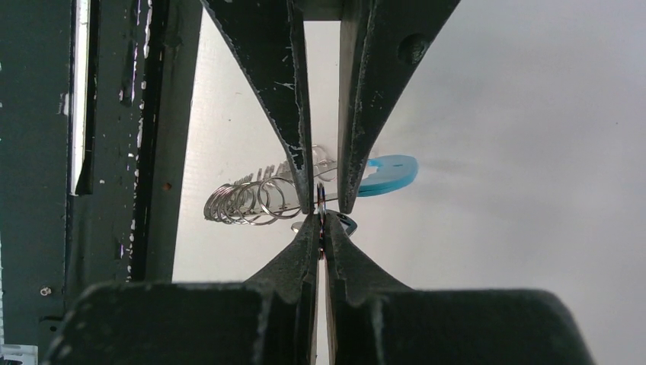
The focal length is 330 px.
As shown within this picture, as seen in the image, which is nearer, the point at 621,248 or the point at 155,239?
the point at 155,239

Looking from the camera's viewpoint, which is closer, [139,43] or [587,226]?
[139,43]

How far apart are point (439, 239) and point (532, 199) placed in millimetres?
105

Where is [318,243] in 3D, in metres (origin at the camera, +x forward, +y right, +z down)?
(0.109, -0.003, 0.020)

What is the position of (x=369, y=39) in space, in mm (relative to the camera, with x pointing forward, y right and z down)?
(78, 10, -34)

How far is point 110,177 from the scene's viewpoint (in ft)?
0.999

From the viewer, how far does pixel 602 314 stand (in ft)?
1.260

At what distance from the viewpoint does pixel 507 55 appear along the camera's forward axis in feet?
0.992

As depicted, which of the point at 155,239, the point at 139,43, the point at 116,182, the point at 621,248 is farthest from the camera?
the point at 621,248

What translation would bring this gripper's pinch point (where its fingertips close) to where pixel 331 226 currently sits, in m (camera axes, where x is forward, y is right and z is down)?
(-0.027, 0.004, -0.001)

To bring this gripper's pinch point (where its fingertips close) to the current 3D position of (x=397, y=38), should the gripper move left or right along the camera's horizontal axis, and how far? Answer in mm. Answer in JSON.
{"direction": "right", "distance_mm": 19}

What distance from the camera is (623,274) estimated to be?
372 millimetres

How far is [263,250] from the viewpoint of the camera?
1.100 ft

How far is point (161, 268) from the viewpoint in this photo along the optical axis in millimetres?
343

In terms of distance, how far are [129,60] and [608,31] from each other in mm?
436

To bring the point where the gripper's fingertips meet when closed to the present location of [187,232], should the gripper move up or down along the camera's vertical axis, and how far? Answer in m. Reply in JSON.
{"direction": "down", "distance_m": 0.032}

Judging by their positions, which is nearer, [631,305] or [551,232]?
[551,232]

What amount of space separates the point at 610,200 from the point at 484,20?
238 mm

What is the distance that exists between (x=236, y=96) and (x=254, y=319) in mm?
290

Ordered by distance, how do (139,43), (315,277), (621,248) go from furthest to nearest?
1. (621,248)
2. (139,43)
3. (315,277)

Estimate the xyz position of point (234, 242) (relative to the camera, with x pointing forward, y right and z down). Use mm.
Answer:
(331, -93, 60)

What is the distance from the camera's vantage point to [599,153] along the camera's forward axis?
0.333m

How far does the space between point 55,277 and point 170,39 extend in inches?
10.28

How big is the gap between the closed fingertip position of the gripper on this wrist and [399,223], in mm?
205

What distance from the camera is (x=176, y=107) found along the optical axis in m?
0.302

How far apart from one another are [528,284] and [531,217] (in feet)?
0.268

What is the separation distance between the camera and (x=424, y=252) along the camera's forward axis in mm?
349
